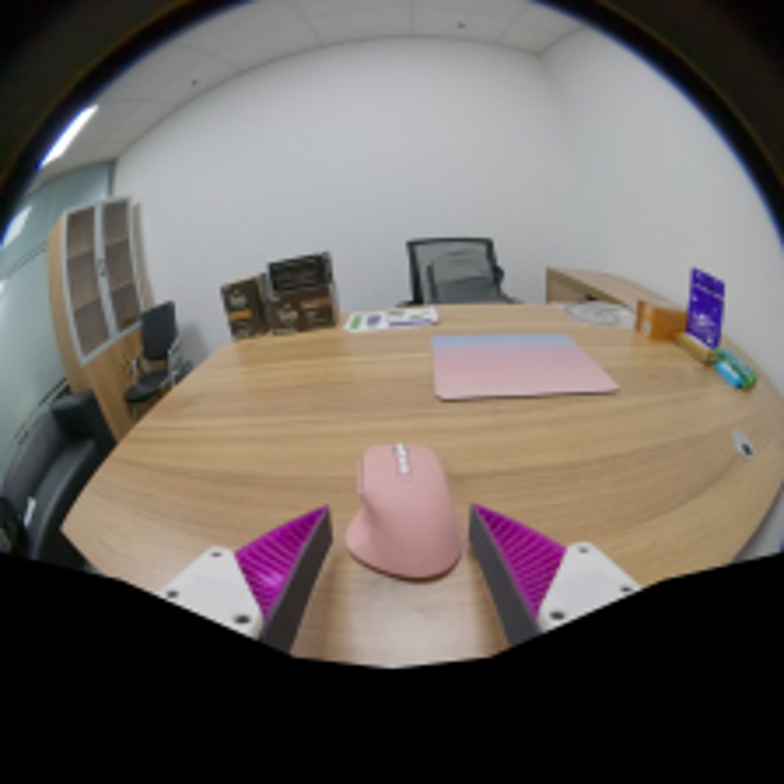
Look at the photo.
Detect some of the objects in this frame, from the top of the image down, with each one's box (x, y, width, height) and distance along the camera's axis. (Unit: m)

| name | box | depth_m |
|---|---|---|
| black mesh office chair | [406, 238, 108, 66] | 1.259 |
| black cardboard box | [266, 252, 66, 42] | 0.611 |
| black cardboard box | [220, 276, 50, 64] | 0.643 |
| black cardboard box | [266, 284, 74, 52] | 0.643 |
| black mesh office chair | [126, 301, 66, 119] | 1.668 |
| pink mouse pad | [434, 332, 186, 67] | 0.422 |
| pink computer mouse | [346, 444, 116, 134] | 0.177 |

